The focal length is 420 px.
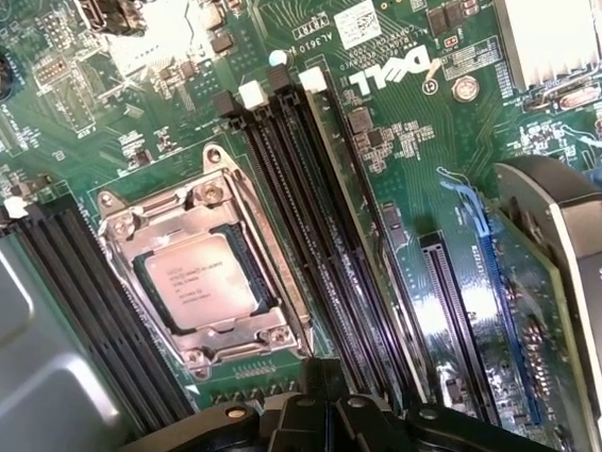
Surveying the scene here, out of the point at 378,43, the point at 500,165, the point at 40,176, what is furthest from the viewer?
the point at 40,176

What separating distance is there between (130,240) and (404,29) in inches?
5.31

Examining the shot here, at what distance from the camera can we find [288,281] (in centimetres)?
17.7

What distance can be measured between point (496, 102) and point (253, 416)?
12.4 cm

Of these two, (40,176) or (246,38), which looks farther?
(40,176)

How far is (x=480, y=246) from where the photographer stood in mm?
161

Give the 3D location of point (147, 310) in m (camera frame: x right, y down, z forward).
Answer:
(-0.073, 0.040, 0.194)

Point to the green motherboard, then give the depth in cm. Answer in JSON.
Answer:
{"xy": [107, 120], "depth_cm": 17.0}

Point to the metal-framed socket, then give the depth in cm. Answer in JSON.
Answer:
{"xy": [204, 270], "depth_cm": 17.7}

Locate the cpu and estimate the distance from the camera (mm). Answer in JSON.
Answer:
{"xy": [196, 289], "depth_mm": 181}

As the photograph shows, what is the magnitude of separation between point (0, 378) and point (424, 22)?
0.735ft

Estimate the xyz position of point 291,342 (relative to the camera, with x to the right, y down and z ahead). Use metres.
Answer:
(-0.004, 0.052, 0.185)

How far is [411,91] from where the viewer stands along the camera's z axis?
14.7 centimetres

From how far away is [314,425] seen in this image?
0.092m

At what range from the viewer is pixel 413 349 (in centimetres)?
17.9

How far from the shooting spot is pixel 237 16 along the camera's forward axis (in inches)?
5.84

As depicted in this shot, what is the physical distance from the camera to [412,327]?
0.175 m

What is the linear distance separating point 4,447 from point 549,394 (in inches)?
8.42

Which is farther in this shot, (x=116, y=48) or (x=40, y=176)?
(x=40, y=176)

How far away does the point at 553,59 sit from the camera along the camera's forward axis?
0.413ft

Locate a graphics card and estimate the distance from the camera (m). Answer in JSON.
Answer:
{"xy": [587, 300], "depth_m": 0.085}
